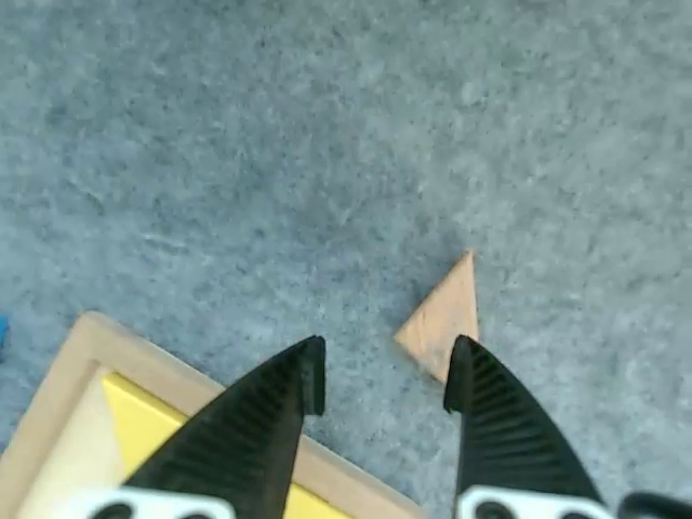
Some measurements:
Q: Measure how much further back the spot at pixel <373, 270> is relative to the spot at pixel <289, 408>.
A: It's 5.0 cm deeper.
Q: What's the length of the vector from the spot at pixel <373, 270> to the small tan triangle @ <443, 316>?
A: That's roughly 2.5 cm.
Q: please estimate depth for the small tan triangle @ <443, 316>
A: That's 14.8 cm.
